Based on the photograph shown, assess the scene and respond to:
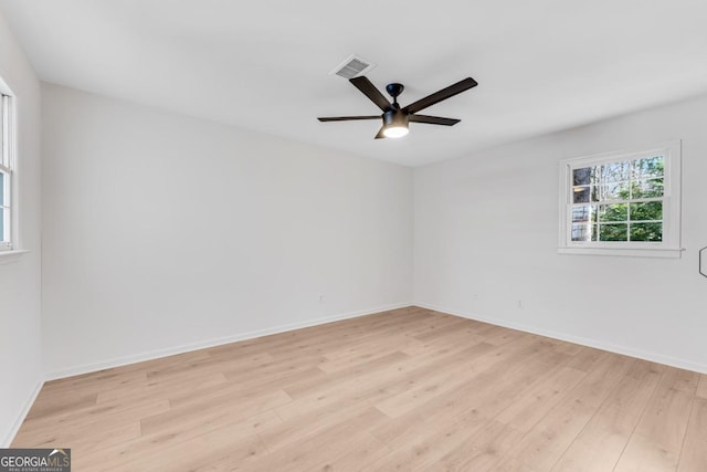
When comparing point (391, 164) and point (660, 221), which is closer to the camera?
point (660, 221)

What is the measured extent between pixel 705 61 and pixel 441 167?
10.7ft

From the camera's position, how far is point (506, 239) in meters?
4.48

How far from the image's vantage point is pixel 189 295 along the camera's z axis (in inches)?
134

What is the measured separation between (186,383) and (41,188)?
213 cm

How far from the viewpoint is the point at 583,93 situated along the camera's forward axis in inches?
112

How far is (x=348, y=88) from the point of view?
276 centimetres

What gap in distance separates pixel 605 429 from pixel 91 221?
4.53m

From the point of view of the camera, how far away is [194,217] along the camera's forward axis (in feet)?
11.3

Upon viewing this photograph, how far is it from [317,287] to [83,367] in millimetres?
2649

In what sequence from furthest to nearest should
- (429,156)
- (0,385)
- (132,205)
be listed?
1. (429,156)
2. (132,205)
3. (0,385)

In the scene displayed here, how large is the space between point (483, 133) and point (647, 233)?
211 cm

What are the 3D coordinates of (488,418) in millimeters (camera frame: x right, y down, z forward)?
(968, 1304, 2176)

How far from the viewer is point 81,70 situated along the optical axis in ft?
8.23

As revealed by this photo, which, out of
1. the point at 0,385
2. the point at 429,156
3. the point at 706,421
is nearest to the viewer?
the point at 0,385

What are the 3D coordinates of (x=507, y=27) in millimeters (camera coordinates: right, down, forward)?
(999, -1353, 1971)

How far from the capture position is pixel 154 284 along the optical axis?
320cm

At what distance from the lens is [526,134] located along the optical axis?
13.1ft

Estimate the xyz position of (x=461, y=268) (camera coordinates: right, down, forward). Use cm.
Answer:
(179, 53, 506)

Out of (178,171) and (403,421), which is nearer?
(403,421)

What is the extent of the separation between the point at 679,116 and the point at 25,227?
589cm

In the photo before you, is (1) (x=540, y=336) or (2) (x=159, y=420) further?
(1) (x=540, y=336)

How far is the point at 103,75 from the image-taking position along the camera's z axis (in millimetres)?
2590
